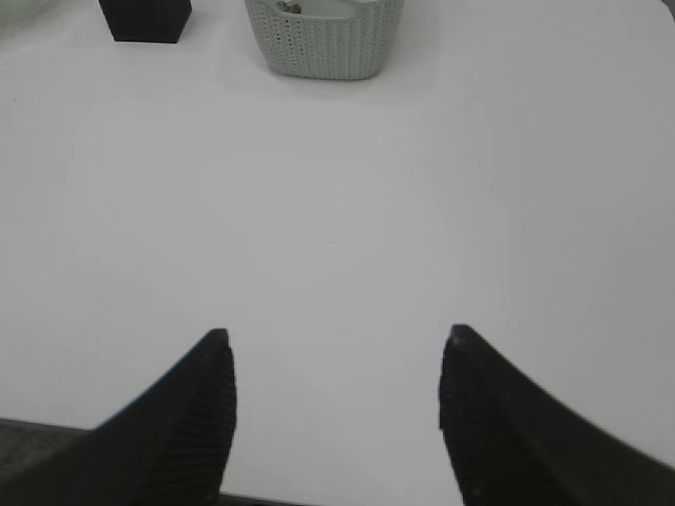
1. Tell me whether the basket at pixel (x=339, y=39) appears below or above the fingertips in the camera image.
above
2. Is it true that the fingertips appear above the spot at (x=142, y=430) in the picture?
yes
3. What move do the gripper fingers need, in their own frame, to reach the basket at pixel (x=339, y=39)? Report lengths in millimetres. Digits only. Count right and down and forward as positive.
12, -37, 413
